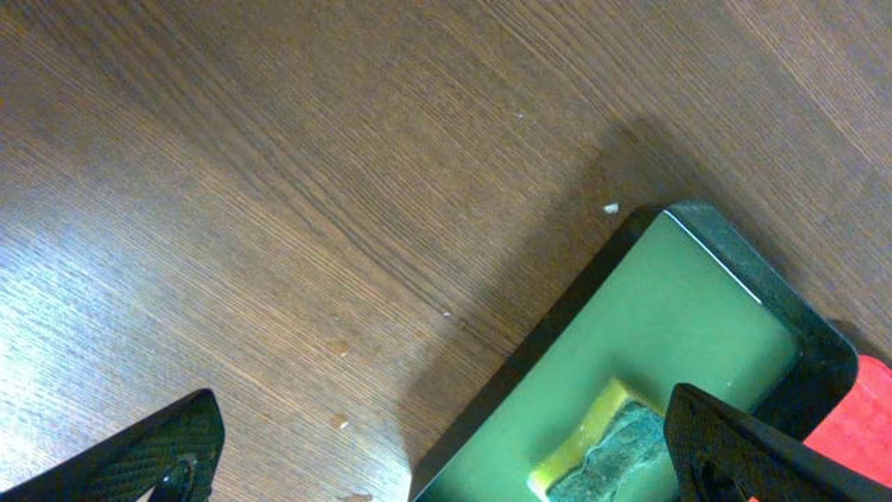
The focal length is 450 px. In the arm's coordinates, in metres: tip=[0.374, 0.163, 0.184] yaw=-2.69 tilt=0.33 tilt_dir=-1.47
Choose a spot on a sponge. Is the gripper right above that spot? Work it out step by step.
Sponge: at (615, 444)
Spot straight below the gripper: (408, 261)
Offset right in the image: about 0.133 m
Offset up in the image: about -0.117 m
Image right, in the arm's axes = (cos(yaw), sin(yaw)) = (cos(-2.69), sin(-2.69)) = (-0.900, -0.436)
Image up, in the arm's axes = (-sin(yaw), cos(yaw)) = (0.436, -0.900)
Move = offset right * image right + offset up * image up = 0.133 * (-0.900, -0.436) + (-0.117) * (0.436, -0.900) = (-0.171, 0.047) m
Goal = tip + move = (0.374, 0.163) + (-0.171, 0.047) = (0.203, 0.210) m
Length of the move = sqrt((-0.171)^2 + 0.047^2) = 0.177 m
Lined up (within 0.02 m)? 0.177 >= 0.02, so no
